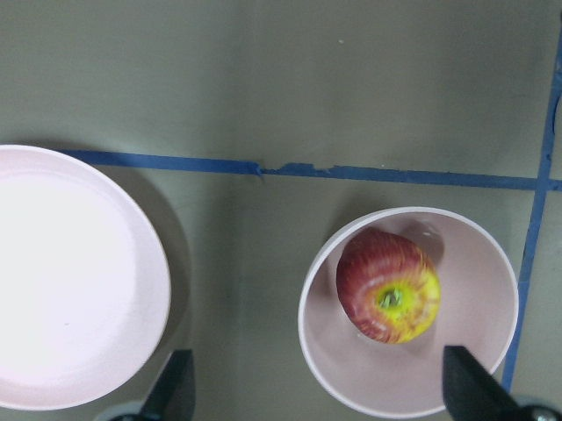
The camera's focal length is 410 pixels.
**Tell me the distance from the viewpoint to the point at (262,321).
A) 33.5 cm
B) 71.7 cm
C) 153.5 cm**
A) 33.5 cm

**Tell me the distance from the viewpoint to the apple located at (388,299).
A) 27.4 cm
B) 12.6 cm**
A) 27.4 cm

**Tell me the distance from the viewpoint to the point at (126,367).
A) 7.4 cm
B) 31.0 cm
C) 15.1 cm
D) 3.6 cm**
B) 31.0 cm

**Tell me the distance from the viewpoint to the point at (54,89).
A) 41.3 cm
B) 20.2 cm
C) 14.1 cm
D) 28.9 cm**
D) 28.9 cm

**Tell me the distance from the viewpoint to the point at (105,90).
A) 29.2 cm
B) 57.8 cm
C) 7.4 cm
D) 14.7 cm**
A) 29.2 cm

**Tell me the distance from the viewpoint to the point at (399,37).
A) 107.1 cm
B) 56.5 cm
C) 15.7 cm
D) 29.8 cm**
D) 29.8 cm

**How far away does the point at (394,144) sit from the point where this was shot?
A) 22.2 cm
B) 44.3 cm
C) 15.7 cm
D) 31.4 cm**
D) 31.4 cm

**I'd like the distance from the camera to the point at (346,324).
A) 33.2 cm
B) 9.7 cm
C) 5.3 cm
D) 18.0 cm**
A) 33.2 cm

